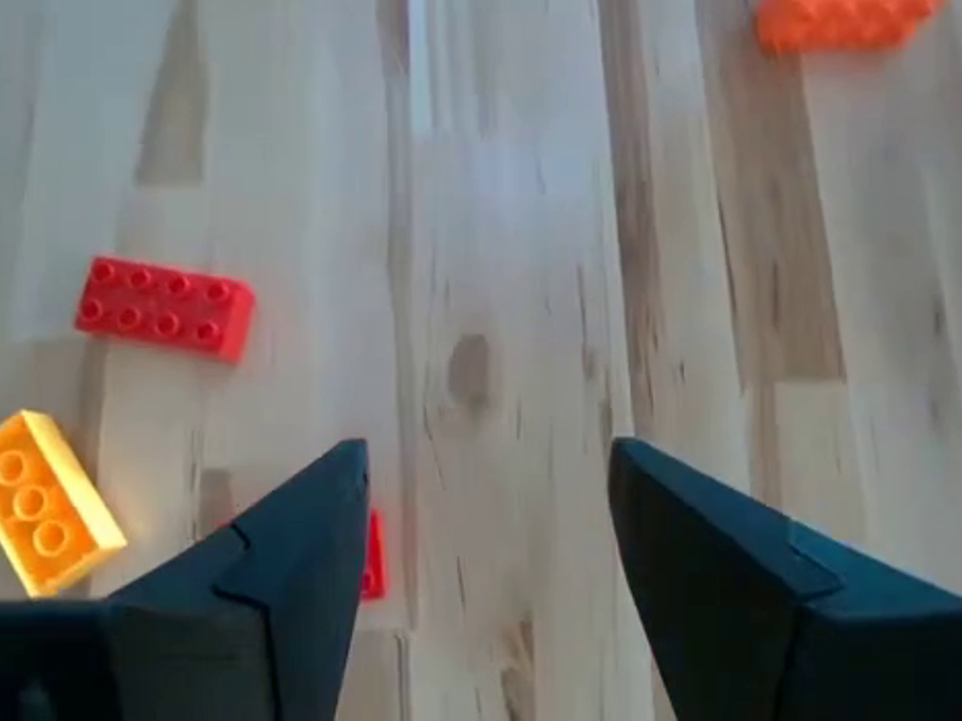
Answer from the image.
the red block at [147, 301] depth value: 0.265 metres
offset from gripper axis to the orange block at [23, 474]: 0.167 metres left / 0.077 metres down
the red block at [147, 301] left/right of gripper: left
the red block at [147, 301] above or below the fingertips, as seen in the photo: above
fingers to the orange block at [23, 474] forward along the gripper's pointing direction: 0.124 metres
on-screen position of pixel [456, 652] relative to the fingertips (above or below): below
